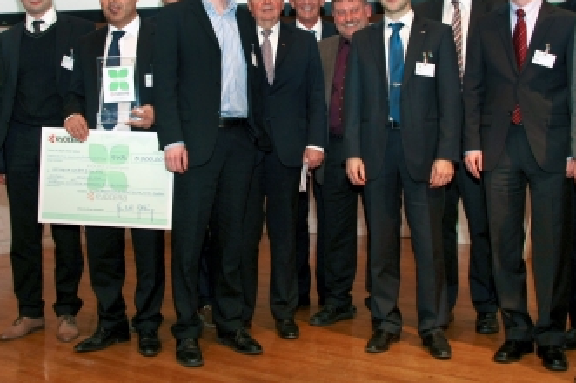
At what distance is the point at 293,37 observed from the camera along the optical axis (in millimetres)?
3179

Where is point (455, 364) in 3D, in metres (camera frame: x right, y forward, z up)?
(0.65, 2.89, -0.67)

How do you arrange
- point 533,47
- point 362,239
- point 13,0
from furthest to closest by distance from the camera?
1. point 362,239
2. point 13,0
3. point 533,47

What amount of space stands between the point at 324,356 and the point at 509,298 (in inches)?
30.5

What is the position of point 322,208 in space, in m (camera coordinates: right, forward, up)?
(0.18, 3.78, -0.08)

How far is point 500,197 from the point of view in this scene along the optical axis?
2915 millimetres

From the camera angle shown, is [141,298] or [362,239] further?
[362,239]

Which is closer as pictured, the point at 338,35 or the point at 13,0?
the point at 338,35

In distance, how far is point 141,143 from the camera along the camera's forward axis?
300cm

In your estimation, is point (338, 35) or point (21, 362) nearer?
point (21, 362)

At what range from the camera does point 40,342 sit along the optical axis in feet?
10.7

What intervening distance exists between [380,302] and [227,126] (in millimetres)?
997

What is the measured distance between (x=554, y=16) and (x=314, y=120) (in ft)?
3.49

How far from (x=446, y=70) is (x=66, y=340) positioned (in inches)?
79.7

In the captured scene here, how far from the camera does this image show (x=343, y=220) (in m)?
3.69

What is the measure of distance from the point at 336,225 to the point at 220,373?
1.15 metres

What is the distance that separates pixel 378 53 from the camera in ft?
10.1

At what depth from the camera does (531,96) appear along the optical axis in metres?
2.81

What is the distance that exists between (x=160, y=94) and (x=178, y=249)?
0.63 metres

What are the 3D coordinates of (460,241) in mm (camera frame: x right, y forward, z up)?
(1546, 6599, -438)

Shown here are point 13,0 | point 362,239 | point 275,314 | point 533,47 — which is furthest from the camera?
point 362,239

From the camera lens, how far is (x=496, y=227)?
293 centimetres

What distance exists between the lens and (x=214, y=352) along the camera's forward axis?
10.0ft
